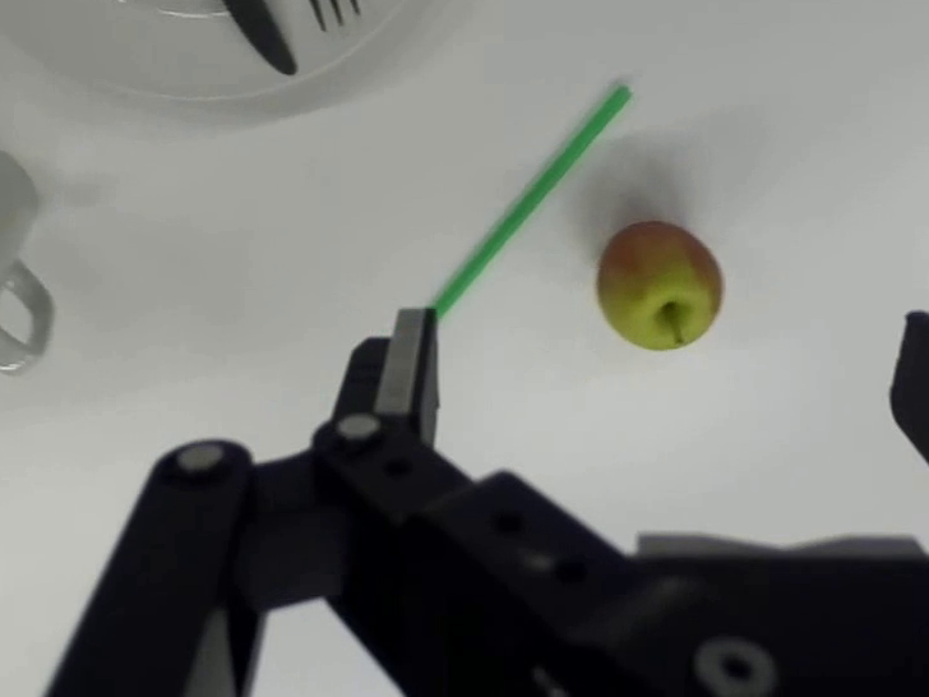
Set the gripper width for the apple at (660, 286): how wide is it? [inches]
Something like 2.6 in.

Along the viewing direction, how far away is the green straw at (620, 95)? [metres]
I'd estimate 0.457 m.

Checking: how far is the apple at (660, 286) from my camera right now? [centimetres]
It's 44.2 cm away.

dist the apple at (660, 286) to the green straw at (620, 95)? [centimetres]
Around 10.2 cm.

